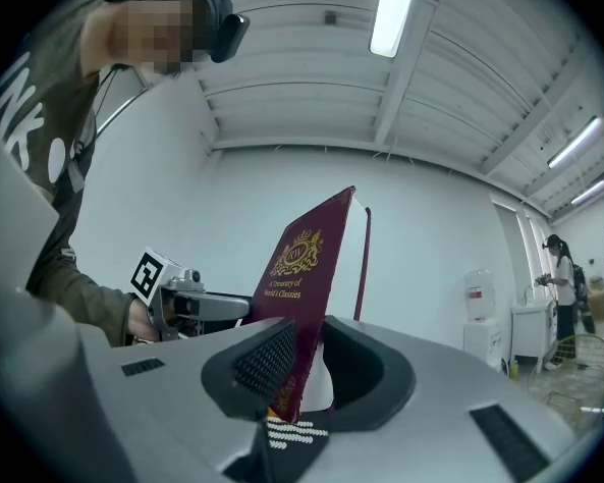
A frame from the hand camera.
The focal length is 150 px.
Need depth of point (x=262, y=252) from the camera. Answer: 1238 mm
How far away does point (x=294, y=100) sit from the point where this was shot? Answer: 1189 mm
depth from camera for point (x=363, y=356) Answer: 62 mm
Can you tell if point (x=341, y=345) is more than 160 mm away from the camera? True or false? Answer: false
